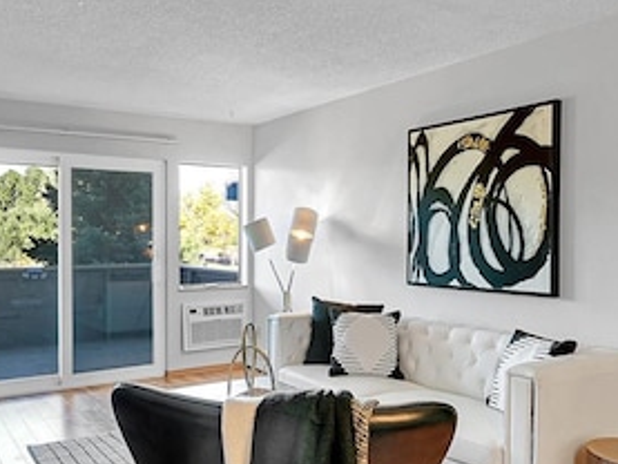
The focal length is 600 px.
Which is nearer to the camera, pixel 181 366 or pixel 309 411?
pixel 309 411

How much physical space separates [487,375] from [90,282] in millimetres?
3470

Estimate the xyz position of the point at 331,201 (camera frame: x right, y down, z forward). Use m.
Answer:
(0.16, -0.25, 5.20)

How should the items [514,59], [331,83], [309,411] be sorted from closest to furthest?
[309,411]
[514,59]
[331,83]

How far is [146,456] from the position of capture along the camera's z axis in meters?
1.44

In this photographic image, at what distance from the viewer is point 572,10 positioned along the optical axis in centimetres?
323

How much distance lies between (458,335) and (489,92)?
1528mm

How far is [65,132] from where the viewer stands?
5077 millimetres

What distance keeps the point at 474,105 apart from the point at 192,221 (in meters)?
3.02

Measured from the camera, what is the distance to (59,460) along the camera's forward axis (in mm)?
3440

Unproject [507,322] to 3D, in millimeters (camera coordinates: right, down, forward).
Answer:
(1184, 560, 3760)

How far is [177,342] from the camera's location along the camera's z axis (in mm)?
5748

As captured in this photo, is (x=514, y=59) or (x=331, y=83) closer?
(x=514, y=59)

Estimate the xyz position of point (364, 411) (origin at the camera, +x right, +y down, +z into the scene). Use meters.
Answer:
(0.11, 0.39, 1.28)

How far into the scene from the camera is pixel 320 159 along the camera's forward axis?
5.35m

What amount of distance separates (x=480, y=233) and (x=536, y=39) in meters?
1.16

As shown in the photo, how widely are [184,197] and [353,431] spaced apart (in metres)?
4.85

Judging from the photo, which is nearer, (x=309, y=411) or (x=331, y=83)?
(x=309, y=411)

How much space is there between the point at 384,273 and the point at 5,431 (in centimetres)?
297

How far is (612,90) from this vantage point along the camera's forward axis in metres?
3.31

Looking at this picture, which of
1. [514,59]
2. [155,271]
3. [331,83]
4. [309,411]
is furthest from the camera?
[155,271]

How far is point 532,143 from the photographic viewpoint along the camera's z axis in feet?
11.8

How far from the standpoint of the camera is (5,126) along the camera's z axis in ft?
15.7
